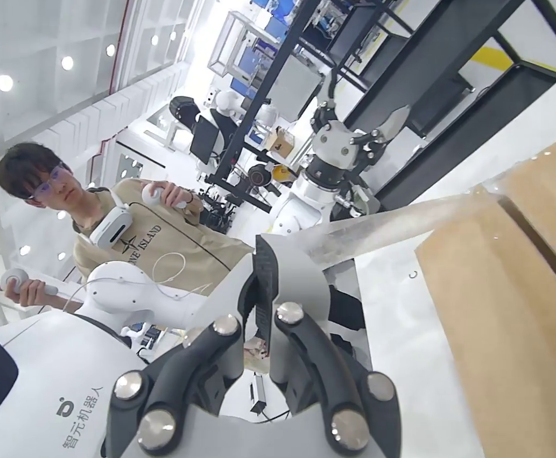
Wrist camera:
| the box near 521,307 / the surface at 482,253 distance | 7.0 cm |
| depth reading for the box near 521,307 | 22.7 cm |
| depth margin the surface at 121,250 over the surface at 172,376 | 83.9 cm |
